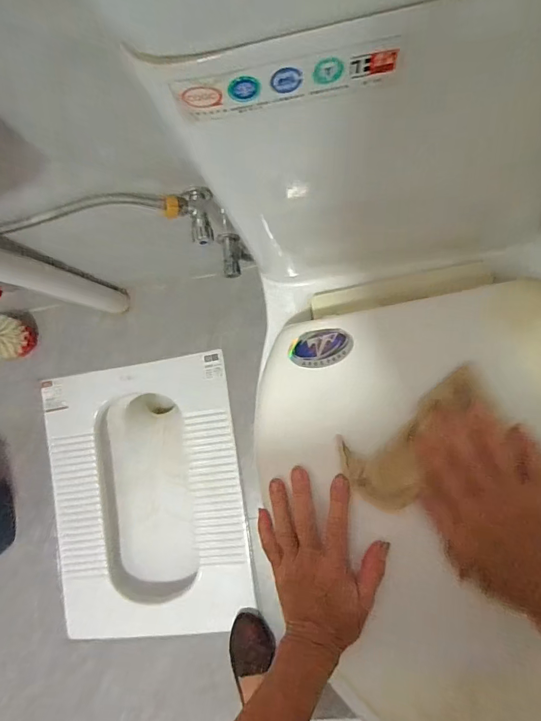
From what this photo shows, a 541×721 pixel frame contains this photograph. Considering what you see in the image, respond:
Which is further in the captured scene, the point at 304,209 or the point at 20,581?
the point at 20,581

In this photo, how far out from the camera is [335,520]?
0.381 metres

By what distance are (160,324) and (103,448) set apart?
0.328 metres

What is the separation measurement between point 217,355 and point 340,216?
20.49 inches

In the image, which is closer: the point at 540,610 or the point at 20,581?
the point at 540,610

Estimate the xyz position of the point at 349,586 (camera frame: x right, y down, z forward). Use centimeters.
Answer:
(7.1, 20.3, 36.7)

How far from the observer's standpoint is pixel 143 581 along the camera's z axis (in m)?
0.914

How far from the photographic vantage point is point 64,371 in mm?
1024

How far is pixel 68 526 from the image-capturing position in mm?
935

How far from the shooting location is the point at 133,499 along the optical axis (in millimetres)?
994

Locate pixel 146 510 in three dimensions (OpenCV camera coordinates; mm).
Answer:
(-302, 366, 994)

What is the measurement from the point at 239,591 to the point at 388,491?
26.30 inches

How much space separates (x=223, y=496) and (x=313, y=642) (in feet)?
1.832

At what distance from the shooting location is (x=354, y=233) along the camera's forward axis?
443 millimetres

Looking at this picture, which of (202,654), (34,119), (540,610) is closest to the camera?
(540,610)

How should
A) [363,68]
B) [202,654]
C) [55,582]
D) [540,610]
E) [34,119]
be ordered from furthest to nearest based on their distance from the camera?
[55,582]
[202,654]
[34,119]
[540,610]
[363,68]

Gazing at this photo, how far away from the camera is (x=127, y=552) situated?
0.956m

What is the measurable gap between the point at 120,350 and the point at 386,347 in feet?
2.189

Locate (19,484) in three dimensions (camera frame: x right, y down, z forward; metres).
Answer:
(-0.592, 0.291, 0.961)

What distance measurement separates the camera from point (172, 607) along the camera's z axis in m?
0.895

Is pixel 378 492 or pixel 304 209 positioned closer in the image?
pixel 378 492

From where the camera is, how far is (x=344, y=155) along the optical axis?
1.335 feet

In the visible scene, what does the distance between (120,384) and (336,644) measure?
732 millimetres
